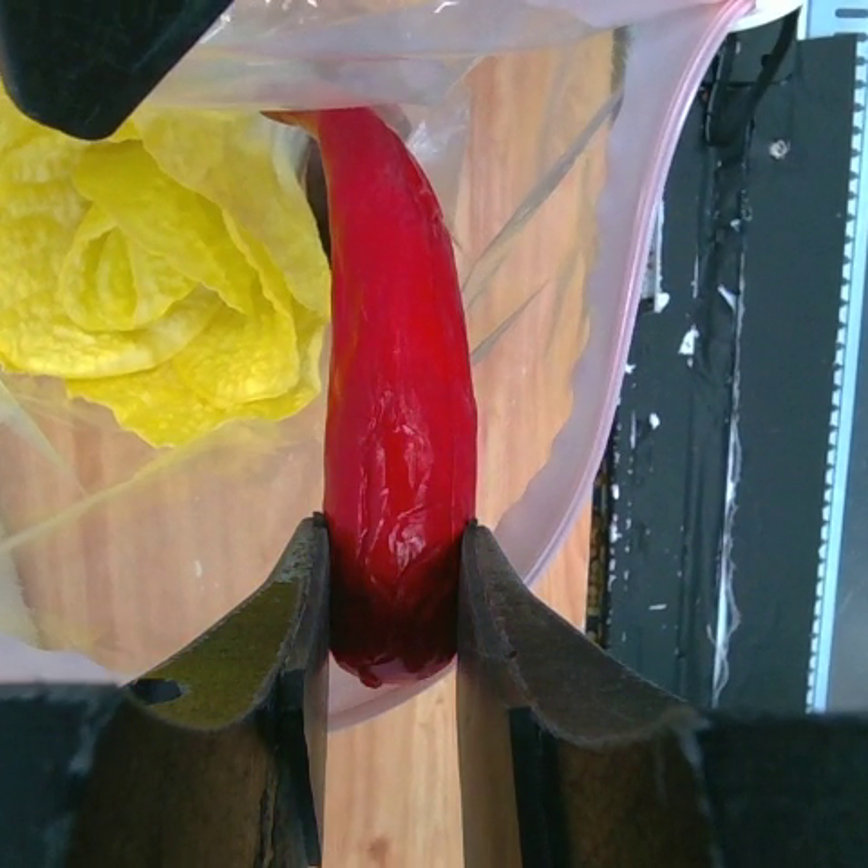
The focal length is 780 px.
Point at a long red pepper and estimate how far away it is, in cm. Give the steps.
Pixel: (402, 429)
Endpoints: (327, 400), (471, 385)
Size in pixels = √((471 − 327)² + (400 − 385)²) = 145 px
Actual size ≈ 2.7 cm
Depth = focal length × actual size / size in pixels = 780 × 2.7 / 145 = 14.5 cm
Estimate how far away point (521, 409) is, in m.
0.407
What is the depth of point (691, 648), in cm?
43.9
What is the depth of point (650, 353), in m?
0.410
